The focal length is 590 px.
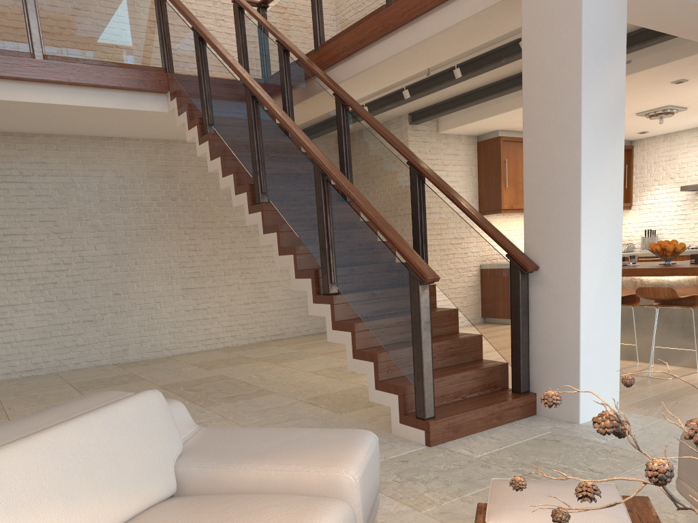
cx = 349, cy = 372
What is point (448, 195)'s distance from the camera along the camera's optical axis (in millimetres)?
4437

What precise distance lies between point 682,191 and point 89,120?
892 centimetres

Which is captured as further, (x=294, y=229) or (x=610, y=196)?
(x=294, y=229)

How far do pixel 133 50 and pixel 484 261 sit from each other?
4.54m

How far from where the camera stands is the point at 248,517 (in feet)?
5.92

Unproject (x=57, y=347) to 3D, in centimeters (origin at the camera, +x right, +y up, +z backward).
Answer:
(-365, 31, -744)

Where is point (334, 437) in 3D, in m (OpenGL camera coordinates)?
(-0.06, -0.25, -2.29)

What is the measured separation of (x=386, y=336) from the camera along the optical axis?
395cm

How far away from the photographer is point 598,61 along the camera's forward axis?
3.58 meters

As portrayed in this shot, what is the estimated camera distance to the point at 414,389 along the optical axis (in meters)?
3.88

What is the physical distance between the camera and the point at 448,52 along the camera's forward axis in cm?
515

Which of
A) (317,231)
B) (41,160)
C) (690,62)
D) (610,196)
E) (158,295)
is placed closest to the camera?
(610,196)

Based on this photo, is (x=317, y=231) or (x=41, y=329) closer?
(x=317, y=231)

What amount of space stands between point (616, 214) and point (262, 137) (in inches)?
111

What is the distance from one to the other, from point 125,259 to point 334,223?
4.53 metres

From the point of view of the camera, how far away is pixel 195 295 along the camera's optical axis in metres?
8.34

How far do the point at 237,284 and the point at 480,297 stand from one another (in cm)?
506

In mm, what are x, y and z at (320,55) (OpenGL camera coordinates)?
(-283, 3166, -5936)

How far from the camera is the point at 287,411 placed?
478 cm

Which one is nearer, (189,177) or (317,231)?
(317,231)

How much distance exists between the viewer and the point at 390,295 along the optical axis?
151 inches

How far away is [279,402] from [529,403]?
2079mm

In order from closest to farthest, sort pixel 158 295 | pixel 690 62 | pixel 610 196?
pixel 610 196, pixel 690 62, pixel 158 295
